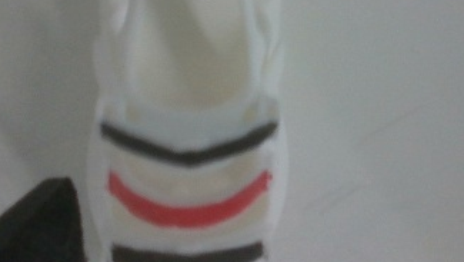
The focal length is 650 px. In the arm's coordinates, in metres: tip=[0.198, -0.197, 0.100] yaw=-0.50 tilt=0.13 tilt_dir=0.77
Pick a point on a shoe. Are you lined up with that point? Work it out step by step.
Shoe: pixel (187, 73)
Spot straight below the gripper: (268, 131)
Error right in the picture ≈ -0.021 m
Error up in the picture ≈ 0.012 m
Picture right, in the arm's axes = (cos(yaw), sin(yaw)) = (cos(-0.50), sin(-0.50)) = (0.878, -0.479)
Picture up, in the arm's axes = (-sin(yaw), cos(yaw)) = (0.479, 0.878)
Move = error right * picture right + error up * picture up = -0.021 * (0.878, -0.479) + 0.012 * (0.479, 0.878) = (-0.013, 0.021) m
New position = tip + move = (0.198, -0.197) + (-0.013, 0.021) = (0.185, -0.176) m
Length of the move = sqrt((-0.013)^2 + 0.021^2) = 0.025 m
Lined up (within 0.02 m)? 0.025 >= 0.02, so no
